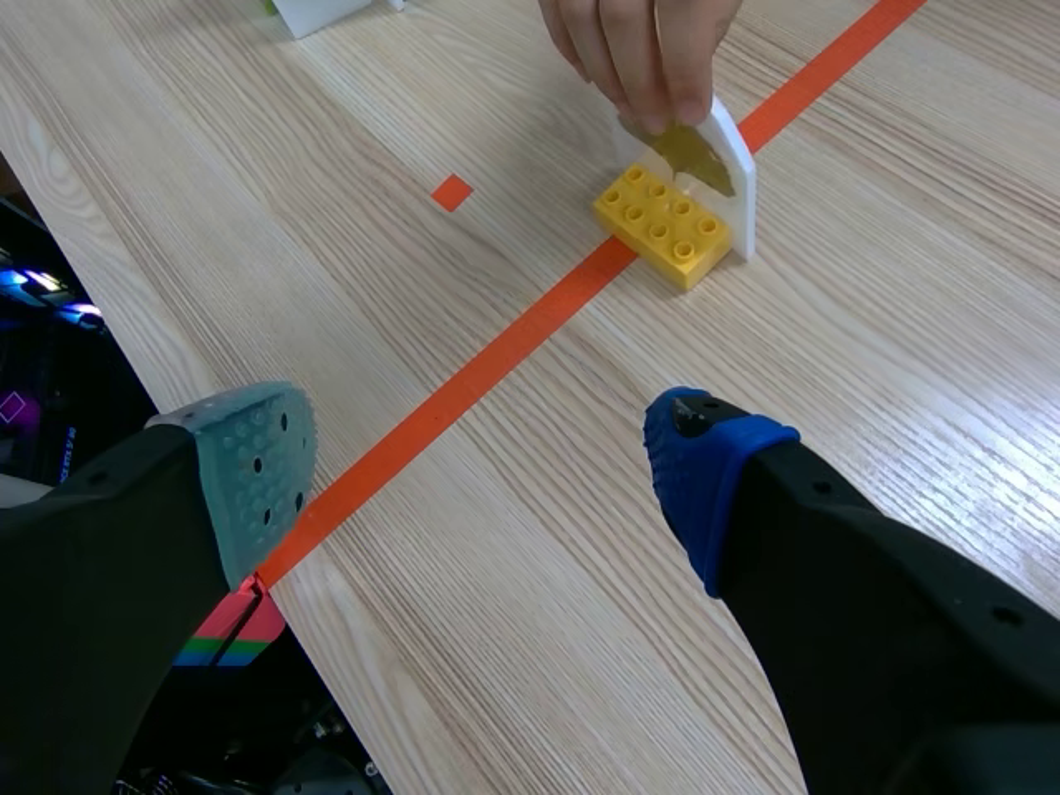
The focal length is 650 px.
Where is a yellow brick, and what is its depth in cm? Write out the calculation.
Pixel: (683, 239)
Edges: (638, 255), (686, 195)
Size in the image = sqrt((686 - 638)^2 + (255 - 195)^2) = 77 px
True size ≈ 3.6 cm
Depth = focal length * true size / size in the image = 650 * 3.6 / 77 = 30.4 cm
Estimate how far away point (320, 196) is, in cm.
40.1
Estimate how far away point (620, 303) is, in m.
0.33
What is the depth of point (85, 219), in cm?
44.1
